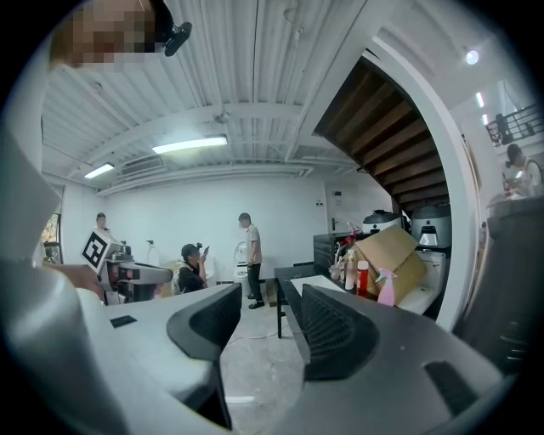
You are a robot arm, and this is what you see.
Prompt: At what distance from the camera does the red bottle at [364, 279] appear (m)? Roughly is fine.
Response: 0.6 meters

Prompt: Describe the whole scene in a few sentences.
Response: A fisheye view looks out past two dark gripper jaws into a white-walled room with a corrugated ceiling and bright strip lights. Several people are in the room, including one standing near the back wall and one lower down holding up a device. On the right, bottles, an open cardboard box and some appliances sit beneath the underside of a wooden staircase.

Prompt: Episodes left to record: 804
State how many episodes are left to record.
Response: There are 804 episodes left to record.

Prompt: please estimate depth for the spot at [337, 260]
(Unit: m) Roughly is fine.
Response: 1.2 meters

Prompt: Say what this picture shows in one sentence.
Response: It shows a wide-angle gripper view of a white workshop-like room with people in the background and a cluttered area of bottles and a cardboard box under some stairs.

